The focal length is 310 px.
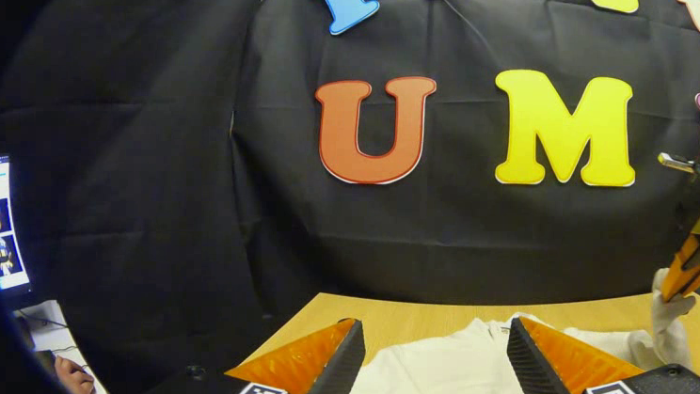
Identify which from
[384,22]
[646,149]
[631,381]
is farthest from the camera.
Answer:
[384,22]

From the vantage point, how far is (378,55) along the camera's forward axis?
2.252 ft

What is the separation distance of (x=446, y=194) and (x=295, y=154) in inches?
15.57

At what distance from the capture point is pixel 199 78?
69.7 centimetres

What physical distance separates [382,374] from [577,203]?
56.0 cm

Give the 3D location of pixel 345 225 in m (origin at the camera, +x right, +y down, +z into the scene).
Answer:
(-0.012, 0.077, 0.734)

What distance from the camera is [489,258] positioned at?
0.609m

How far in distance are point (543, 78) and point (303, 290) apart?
888 millimetres

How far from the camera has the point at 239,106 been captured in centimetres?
79.7

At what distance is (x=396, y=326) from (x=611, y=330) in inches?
18.52

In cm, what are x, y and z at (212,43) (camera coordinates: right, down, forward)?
(-43.5, -47.6, 69.3)

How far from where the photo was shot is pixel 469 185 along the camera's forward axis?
611 millimetres

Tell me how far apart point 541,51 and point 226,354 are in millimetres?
1289

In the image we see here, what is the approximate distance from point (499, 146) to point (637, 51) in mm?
514

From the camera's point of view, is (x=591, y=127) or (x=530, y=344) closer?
(x=530, y=344)

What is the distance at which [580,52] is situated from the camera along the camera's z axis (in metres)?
0.478

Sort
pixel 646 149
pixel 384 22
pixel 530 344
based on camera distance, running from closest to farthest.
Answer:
pixel 530 344 < pixel 646 149 < pixel 384 22

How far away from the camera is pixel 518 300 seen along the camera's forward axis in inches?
23.41

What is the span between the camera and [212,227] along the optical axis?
2.547ft

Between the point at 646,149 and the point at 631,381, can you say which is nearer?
the point at 631,381

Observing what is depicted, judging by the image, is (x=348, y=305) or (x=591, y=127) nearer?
(x=591, y=127)

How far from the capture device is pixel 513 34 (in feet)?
1.785

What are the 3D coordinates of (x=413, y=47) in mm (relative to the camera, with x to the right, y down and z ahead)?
(131, -422, 651)
